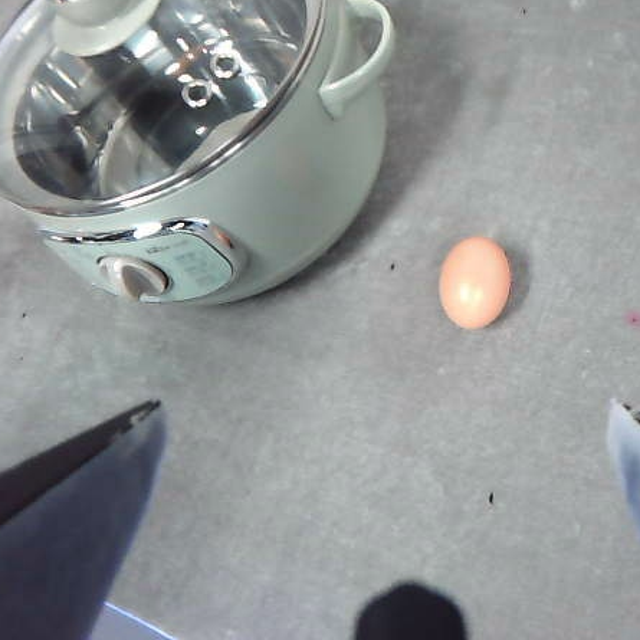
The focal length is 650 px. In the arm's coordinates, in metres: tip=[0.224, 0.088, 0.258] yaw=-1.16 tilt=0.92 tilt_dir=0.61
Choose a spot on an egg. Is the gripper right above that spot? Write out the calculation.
Egg: pixel (476, 282)
Where the gripper would land: (513, 570)
Gap right in the picture ~ -0.005 m
Gap up in the picture ~ 0.149 m
Picture right, in the arm's axes = (cos(yaw), sin(yaw)) = (cos(-1.16), sin(-1.16)) = (0.399, -0.917)
Picture up, in the arm's axes = (-sin(yaw), cos(yaw)) = (0.917, 0.399)
Move = gap right * picture right + gap up * picture up = -0.005 * (0.399, -0.917) + 0.149 * (0.917, 0.399) = (0.135, 0.064) m
Target = tip + move = (0.224, 0.088) + (0.135, 0.064) = (0.359, 0.152) m
Length of the move = sqrt(0.135**2 + 0.064**2) = 0.149 m
Lined up (within 0.02 m)? 0.149 >= 0.02, so no
